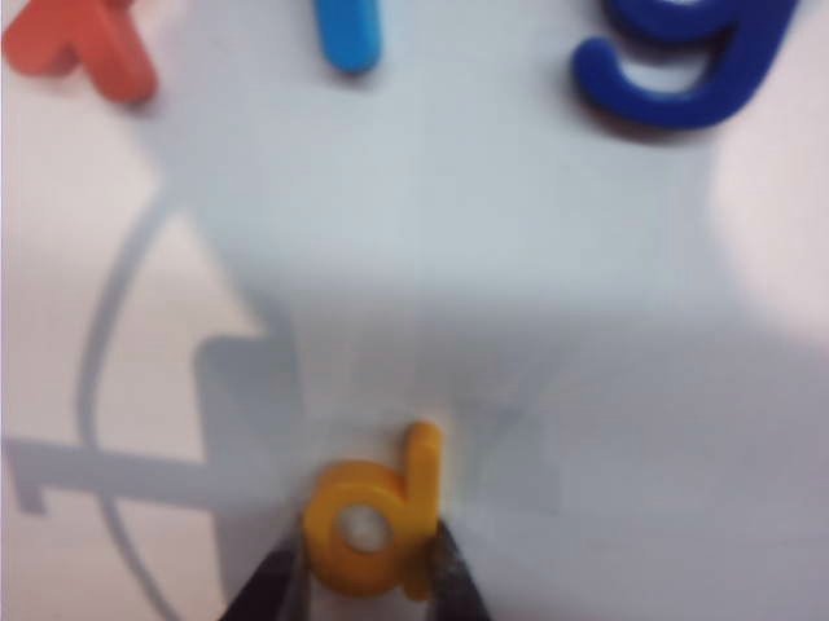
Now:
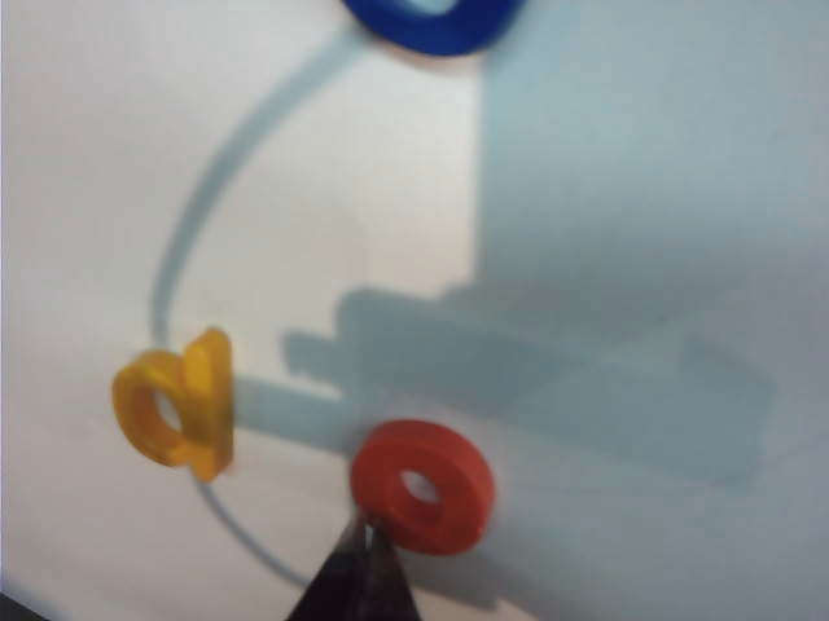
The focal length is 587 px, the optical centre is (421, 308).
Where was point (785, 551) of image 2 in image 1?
out of view
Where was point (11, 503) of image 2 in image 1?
out of view
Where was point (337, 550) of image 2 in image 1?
on the gripper
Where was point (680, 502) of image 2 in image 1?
out of view
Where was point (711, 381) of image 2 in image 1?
out of view
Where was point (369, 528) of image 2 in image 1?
on the gripper
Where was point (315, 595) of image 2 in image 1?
on the gripper
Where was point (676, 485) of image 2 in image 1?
out of view
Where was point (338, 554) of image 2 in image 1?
on the gripper
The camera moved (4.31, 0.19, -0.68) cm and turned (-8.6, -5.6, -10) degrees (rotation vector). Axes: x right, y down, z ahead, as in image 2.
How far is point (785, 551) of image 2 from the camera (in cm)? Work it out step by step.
Same point in image 1: out of view, so can't triangulate
Depth by eye ≈ 8.6 cm
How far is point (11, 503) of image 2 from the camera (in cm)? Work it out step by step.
Same point in image 1: out of view, so can't triangulate
Depth by eye ≈ 15.7 cm
